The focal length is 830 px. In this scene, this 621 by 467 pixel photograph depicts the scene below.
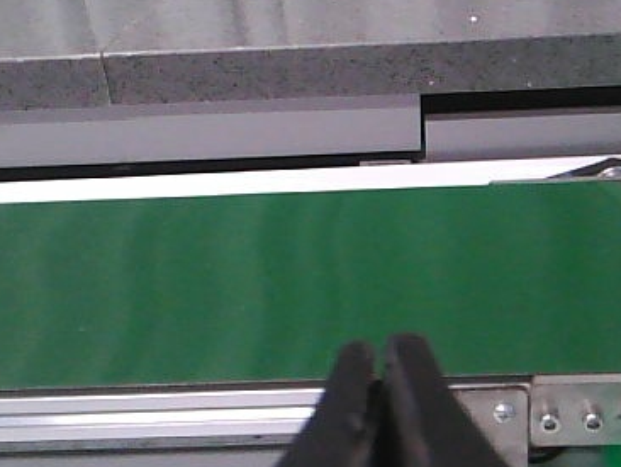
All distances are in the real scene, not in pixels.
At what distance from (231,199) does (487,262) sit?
0.466 feet

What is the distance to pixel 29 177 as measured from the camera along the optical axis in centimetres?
66.1

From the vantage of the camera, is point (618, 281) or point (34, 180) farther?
point (34, 180)

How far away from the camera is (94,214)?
434 millimetres

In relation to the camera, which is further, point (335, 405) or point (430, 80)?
point (430, 80)

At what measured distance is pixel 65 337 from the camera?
34.4cm

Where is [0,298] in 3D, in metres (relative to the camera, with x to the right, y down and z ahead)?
(-0.132, 0.027, 0.374)

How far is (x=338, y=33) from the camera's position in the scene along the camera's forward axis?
601 mm

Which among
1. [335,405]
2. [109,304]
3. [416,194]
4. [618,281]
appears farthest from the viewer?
[416,194]

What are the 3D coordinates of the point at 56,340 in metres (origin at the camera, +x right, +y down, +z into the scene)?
(-0.099, 0.041, 0.342)

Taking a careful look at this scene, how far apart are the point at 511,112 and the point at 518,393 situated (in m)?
0.353

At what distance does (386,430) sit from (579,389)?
0.713 feet

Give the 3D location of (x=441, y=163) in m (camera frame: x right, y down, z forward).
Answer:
(0.100, -0.053, 0.629)

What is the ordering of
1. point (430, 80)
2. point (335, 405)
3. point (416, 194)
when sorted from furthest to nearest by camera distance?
point (430, 80) > point (416, 194) > point (335, 405)

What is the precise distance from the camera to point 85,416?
0.317 metres

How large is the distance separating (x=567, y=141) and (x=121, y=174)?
34.0 cm

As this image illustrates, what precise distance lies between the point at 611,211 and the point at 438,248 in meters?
0.088

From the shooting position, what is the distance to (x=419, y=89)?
58.4 centimetres

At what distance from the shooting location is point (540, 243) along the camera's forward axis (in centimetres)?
37.0

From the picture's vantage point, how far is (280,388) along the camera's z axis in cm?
30.5

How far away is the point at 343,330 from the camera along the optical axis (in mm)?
330

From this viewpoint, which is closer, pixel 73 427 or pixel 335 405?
pixel 335 405

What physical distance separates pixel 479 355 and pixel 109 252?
0.184 meters
